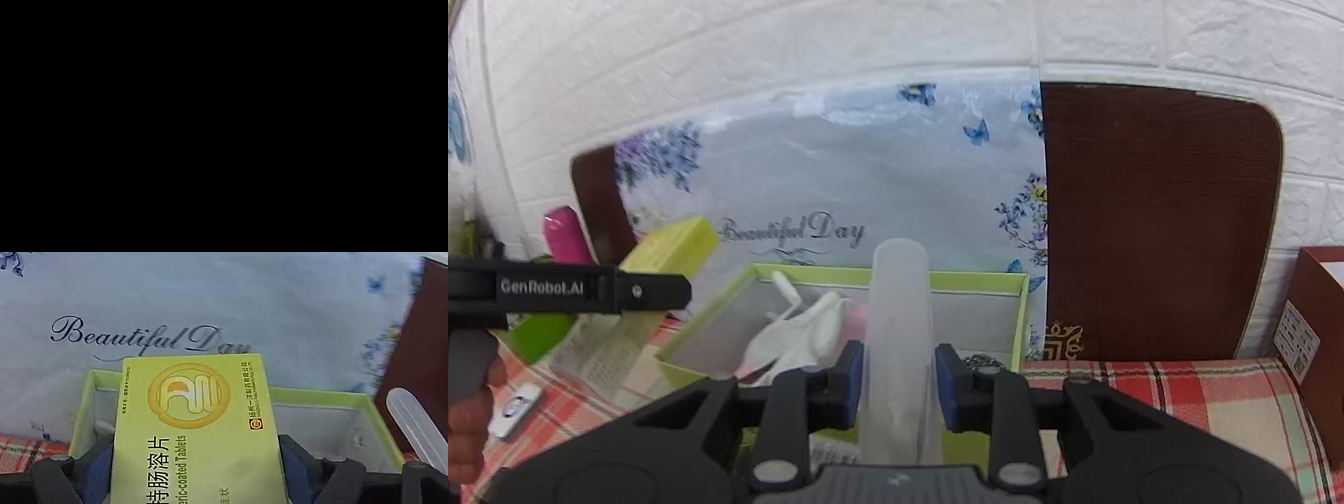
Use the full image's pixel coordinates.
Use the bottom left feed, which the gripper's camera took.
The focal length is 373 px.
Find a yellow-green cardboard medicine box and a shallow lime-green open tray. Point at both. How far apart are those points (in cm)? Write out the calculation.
Yellow-green cardboard medicine box: pixel (198, 443), depth ≈ 13.3 cm
Shallow lime-green open tray: pixel (333, 399), depth ≈ 35.5 cm
Gap in the image plane ≈ 13.8 cm
Depth gap = 35.5 - 13.3 = 22.2 cm
Distance = √(gap in the image plane² + depth gap²) = √(13.8² + 22.2²) = 26.1 cm
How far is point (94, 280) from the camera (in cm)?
28.1
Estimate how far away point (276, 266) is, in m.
0.288
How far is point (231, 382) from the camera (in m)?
0.151
